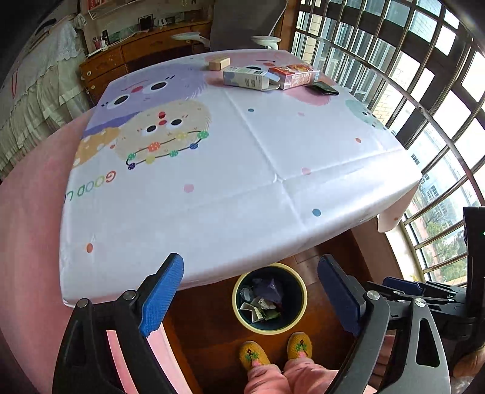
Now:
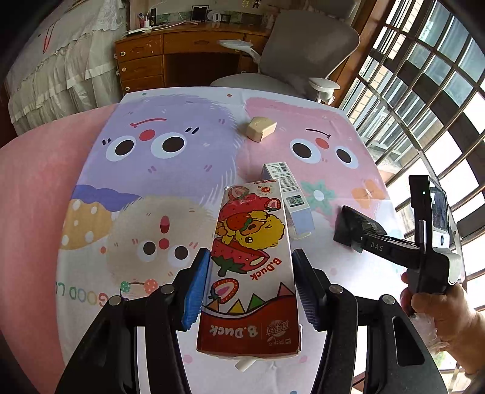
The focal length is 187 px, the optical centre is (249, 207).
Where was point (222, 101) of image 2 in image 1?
[187, 62]
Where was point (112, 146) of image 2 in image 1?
[111, 103]
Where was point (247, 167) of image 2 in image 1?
[215, 80]
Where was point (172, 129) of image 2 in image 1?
[155, 81]
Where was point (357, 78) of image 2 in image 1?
[296, 31]
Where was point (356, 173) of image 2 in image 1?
hidden
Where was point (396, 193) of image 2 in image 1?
hidden
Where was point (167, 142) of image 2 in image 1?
[154, 86]
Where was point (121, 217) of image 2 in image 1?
[126, 124]
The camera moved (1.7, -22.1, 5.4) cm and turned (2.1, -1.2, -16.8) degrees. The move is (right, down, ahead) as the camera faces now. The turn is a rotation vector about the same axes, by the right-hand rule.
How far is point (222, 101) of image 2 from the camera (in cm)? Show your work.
In image 1: (187, 62)
Lens distortion: too large to triangulate
Estimated depth ≈ 39.1 cm
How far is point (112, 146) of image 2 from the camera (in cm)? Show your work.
In image 1: (111, 103)
Lens distortion: too large to triangulate
Estimated depth ≈ 28.3 cm
